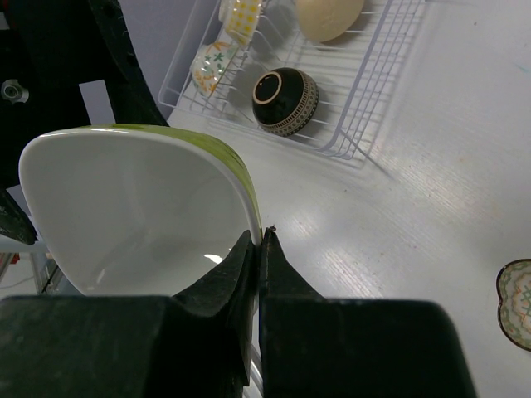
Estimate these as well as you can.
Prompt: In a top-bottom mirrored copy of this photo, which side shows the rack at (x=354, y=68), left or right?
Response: Right

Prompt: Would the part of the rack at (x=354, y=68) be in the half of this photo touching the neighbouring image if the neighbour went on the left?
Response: No

